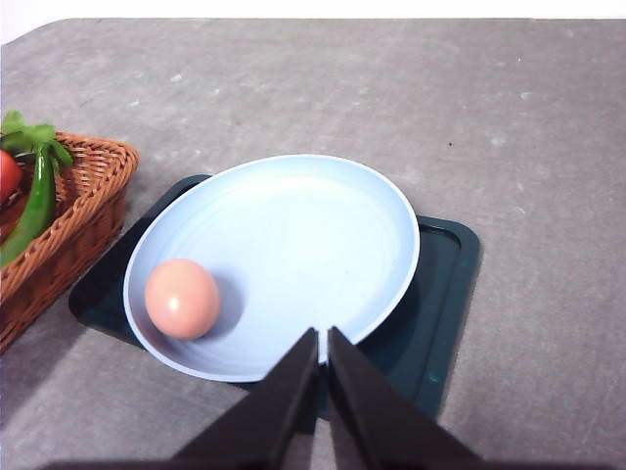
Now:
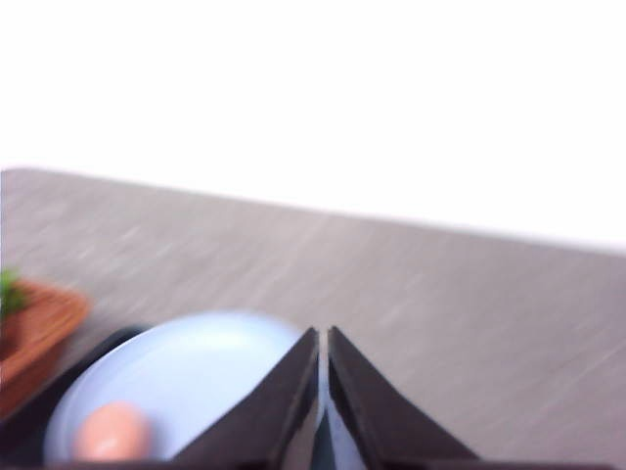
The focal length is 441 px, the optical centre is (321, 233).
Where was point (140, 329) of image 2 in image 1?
[202, 178]
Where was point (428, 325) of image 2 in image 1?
[552, 145]
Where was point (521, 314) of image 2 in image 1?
out of view
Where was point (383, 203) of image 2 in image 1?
out of view
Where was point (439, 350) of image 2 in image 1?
[569, 174]
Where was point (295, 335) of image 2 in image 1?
[379, 172]
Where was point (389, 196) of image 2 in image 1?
out of view
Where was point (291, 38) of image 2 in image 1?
out of view
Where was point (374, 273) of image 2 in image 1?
[473, 88]
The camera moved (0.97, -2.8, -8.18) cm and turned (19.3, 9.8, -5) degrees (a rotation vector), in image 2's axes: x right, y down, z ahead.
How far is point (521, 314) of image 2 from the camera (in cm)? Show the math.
Same point in image 1: out of view, so can't triangulate
Depth: about 50.9 cm
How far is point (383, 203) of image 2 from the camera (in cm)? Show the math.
Same point in image 1: out of view, so can't triangulate
Depth: about 72.6 cm
